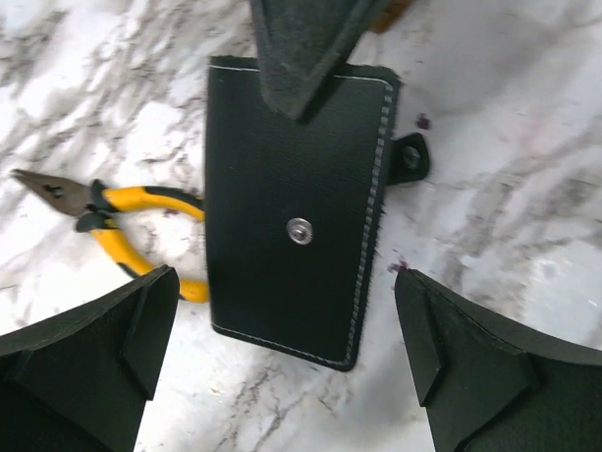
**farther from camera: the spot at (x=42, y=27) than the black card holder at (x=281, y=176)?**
yes

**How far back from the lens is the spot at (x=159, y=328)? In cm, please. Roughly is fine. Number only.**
13

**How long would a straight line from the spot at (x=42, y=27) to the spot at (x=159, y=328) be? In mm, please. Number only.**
265

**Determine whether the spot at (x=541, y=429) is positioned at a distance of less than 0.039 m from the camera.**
no

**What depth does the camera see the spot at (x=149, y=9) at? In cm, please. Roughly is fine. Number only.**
26

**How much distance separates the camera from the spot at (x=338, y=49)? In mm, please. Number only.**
101

